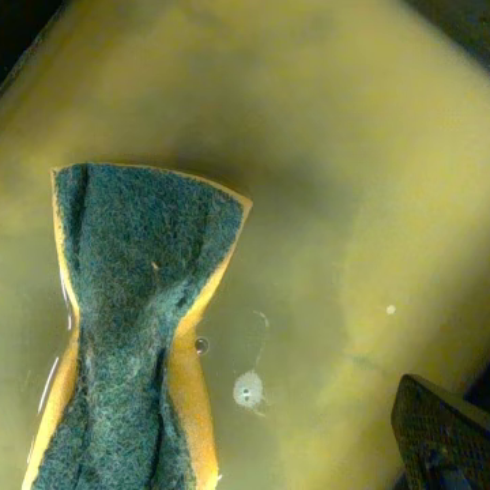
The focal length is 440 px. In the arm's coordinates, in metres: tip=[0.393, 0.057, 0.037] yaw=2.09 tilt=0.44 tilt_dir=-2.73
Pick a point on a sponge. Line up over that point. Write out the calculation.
Sponge: pixel (149, 219)
Going straight down, the gripper lands at: (173, 384)
Gap right in the image ~ -0.007 m
Gap up in the image ~ 0.040 m
Image right, in the arm's axes = (cos(yaw), sin(yaw)) = (cos(2.09), sin(2.09)) = (-0.496, 0.868)
Image up, in the arm's axes = (-sin(yaw), cos(yaw)) = (-0.868, -0.496)
Move = gap right * image right + gap up * image up = -0.007 * (-0.496, 0.868) + 0.040 * (-0.868, -0.496) = (-0.031, -0.026) m
Target = tip + move = (0.393, 0.057) + (-0.031, -0.026) = (0.362, 0.031) m
Length of the move = sqrt((-0.031)**2 + (-0.026)**2) = 0.040 m
Lined up before the move (within 0.02 m)? 0.040 >= 0.02, so no
